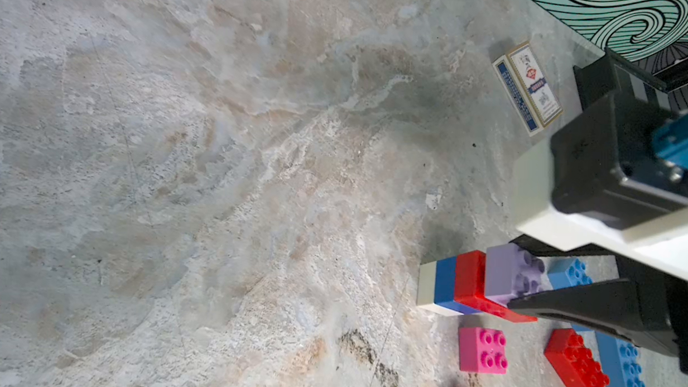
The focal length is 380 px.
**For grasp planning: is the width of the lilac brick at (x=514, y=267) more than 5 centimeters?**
No

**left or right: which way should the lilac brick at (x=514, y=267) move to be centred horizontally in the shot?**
left

